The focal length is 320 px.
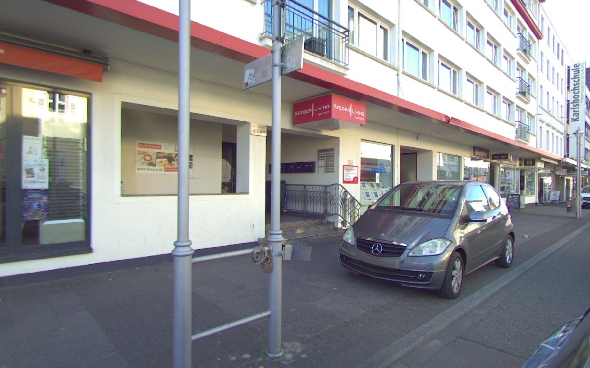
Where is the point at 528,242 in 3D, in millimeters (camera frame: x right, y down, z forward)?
(6194, 1485, 8617)

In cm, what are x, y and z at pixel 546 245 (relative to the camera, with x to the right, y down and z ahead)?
(627, 148, 810)

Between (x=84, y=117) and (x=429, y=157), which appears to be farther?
(x=429, y=157)

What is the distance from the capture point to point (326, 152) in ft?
30.7

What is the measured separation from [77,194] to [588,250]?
1068cm

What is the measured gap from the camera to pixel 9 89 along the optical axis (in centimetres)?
435

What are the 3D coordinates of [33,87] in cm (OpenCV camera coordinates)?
(-371, -132, 454)

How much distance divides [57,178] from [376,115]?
7.75 m

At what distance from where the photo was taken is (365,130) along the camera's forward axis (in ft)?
32.4

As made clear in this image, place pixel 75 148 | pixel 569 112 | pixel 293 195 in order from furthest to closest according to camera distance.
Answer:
pixel 569 112 > pixel 293 195 > pixel 75 148

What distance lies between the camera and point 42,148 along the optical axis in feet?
15.3

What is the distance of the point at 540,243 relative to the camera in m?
8.51

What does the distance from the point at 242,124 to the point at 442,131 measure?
8.42 meters

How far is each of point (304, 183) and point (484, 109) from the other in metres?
12.5

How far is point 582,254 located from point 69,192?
10288 mm

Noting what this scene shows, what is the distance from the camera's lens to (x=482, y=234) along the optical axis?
16.2 ft

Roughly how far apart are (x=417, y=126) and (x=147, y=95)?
350 inches

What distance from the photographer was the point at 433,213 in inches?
186

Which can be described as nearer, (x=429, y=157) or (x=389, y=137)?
(x=389, y=137)

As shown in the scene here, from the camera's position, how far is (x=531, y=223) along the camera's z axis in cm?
1288

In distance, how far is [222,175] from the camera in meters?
8.85

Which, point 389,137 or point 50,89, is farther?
point 389,137

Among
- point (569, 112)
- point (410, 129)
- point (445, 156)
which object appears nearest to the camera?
point (410, 129)
